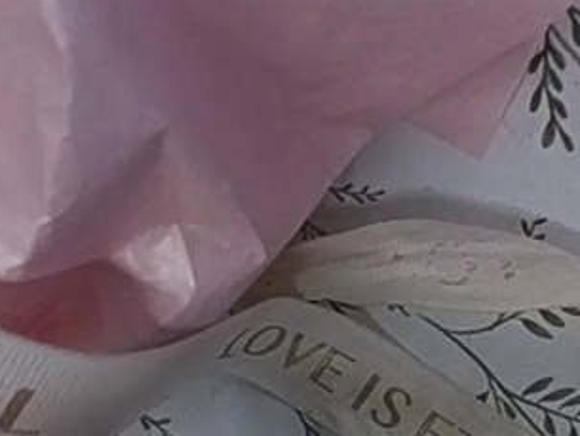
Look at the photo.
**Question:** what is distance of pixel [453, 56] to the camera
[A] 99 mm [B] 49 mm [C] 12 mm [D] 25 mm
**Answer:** A

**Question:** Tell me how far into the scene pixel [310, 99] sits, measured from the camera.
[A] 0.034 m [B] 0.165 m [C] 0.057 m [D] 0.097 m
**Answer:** D

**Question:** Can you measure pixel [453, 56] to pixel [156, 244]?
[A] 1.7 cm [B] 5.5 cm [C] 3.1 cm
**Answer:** B

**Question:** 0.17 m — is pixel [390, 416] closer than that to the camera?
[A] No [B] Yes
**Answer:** B

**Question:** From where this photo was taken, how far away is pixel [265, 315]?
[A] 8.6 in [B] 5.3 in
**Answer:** B

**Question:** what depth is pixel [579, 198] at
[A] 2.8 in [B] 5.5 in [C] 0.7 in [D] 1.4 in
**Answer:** B

